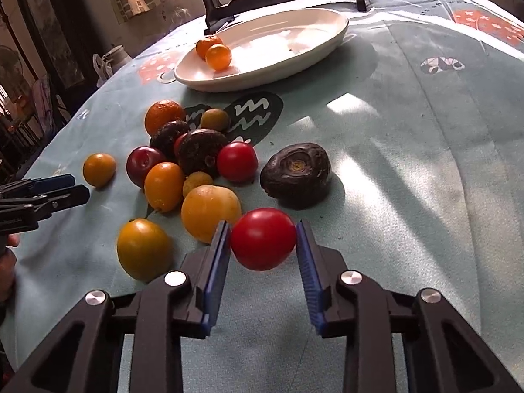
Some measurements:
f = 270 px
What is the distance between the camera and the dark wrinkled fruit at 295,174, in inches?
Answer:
The camera is 7 inches from the dark wrinkled fruit at 295,174.
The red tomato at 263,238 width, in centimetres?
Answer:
Best guess: 3 centimetres.
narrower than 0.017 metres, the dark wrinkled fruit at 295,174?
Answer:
no
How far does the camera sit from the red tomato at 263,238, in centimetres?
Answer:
About 11 centimetres.
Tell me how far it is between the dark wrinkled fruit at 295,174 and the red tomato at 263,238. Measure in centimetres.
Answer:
Approximately 7 centimetres.
